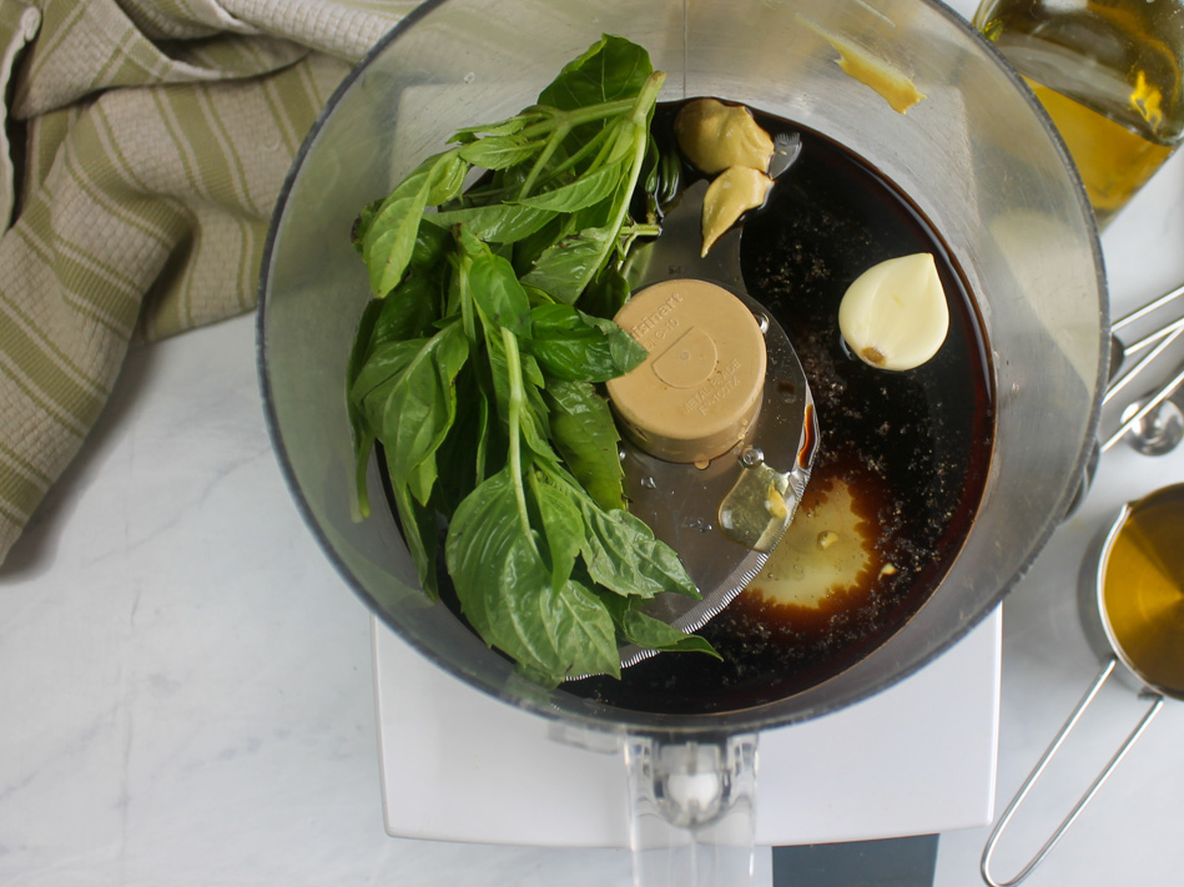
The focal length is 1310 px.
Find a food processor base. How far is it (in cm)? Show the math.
Location: (584, 771)
Endpoints: (382, 766), (992, 752)
Apparent size = √((992 − 382)² + (766 − 752)²) = 610 px
Real size ≈ 18.0 cm
Depth = focal length × real size ÷ apparent size = 1310 × 18.0 ÷ 610 = 38.7 cm
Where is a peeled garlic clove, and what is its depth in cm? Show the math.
Location: (895, 313)
Endpoints: (868, 363), (930, 253)
Apparent size = √((930 − 868)² + (363 − 253)²) = 126 px
Real size ≈ 3.7 cm
Depth = focal length × real size ÷ apparent size = 1310 × 3.7 ÷ 126 = 38.5 cm
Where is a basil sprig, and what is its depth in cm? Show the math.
Location: (518, 373)
Endpoints: (513, 116), (527, 674)
Apparent size = √((527 − 513)² + (674 − 116)²) = 558 px
Real size ≈ 13.7 cm
Depth = focal length × real size ÷ apparent size = 1310 × 13.7 ÷ 558 = 32.2 cm
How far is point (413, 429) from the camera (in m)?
0.310
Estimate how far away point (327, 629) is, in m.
0.457
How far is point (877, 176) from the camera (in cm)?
41.1
